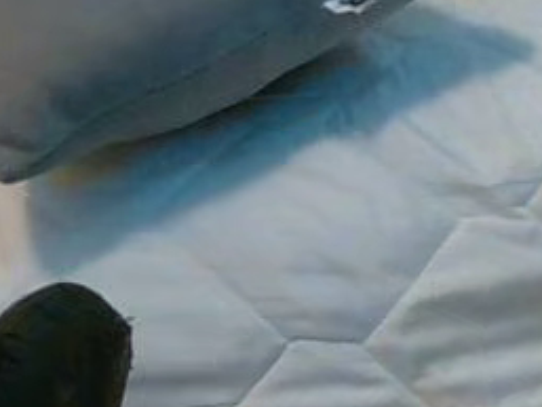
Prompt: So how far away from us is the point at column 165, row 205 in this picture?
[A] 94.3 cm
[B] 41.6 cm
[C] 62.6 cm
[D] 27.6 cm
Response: [B]

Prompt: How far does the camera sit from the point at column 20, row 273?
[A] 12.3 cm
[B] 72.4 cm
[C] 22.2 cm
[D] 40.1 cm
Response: [D]

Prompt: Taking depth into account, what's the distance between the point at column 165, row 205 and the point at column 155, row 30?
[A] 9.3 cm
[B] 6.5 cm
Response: [A]

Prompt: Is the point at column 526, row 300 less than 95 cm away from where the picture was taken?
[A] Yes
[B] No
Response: [A]

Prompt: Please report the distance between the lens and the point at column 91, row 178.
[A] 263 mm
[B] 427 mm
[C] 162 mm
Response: [B]

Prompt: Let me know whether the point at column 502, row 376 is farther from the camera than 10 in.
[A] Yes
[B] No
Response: [A]

